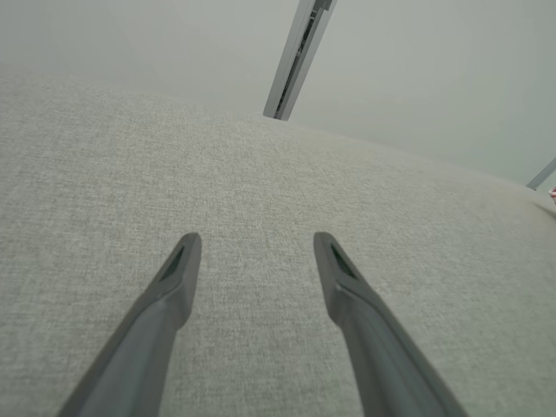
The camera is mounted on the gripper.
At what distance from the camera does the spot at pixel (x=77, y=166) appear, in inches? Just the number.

5.9

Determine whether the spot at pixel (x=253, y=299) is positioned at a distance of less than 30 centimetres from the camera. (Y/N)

Y

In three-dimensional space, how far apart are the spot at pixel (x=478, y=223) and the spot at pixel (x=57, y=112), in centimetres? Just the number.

35.7

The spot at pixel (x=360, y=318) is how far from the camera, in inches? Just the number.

2.8

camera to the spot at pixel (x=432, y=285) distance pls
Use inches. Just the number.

6.8

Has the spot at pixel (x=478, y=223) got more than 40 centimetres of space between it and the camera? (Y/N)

N

